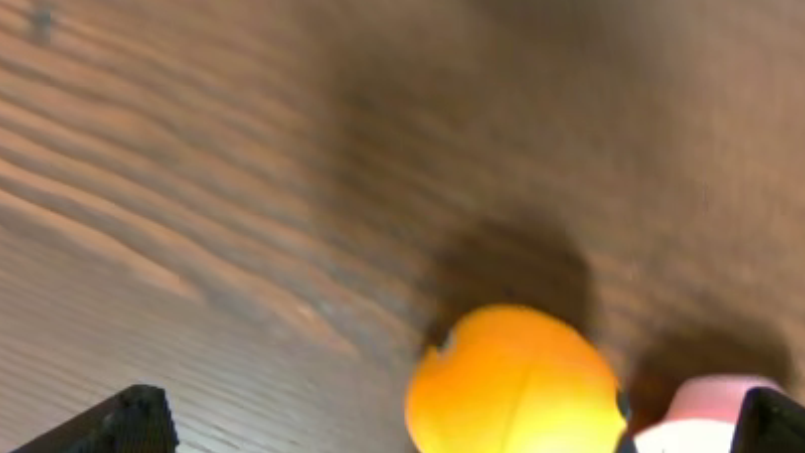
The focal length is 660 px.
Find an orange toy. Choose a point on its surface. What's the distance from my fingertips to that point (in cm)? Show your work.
Where the fingertips would meet: pixel (436, 424), depth: about 9.5 cm
Orange toy: pixel (514, 401), depth: about 18.5 cm
Ahead = object depth - fingertip depth = 18.5 - 9.5 = 9.0 cm
Right of the fingertips: about 2.1 cm
Down from the fingertips: about 2.5 cm
Distance = sqrt(ahead^2 + right^2 + down^2) = sqrt(9.0^2 + 2.1^2 + 2.5^2) = 9.6 cm
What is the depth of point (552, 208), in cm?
25.6
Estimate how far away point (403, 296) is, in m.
0.244
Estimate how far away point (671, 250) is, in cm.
26.1
